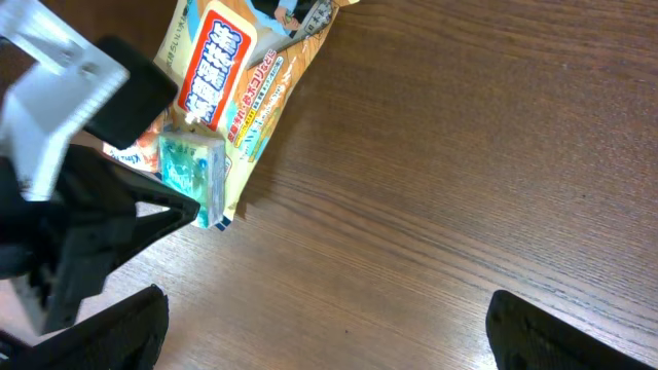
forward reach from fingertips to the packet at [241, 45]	19 centimetres
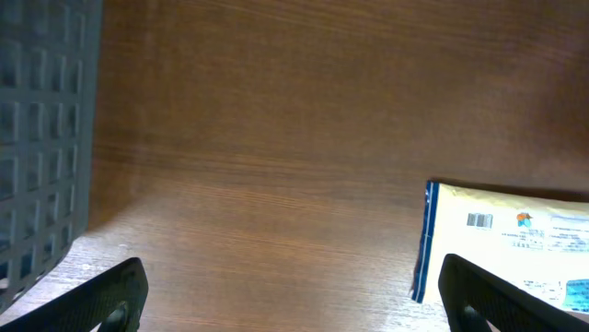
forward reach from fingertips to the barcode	18 centimetres
